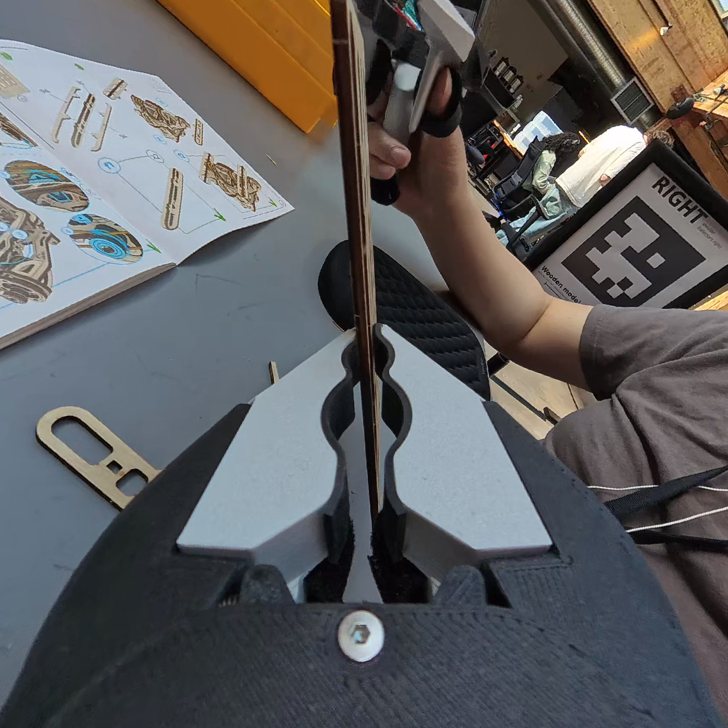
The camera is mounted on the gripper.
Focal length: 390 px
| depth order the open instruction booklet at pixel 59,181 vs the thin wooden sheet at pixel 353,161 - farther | the open instruction booklet |
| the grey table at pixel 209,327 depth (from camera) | 21 cm |
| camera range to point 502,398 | 226 cm |
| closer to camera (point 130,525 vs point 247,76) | point 130,525 |
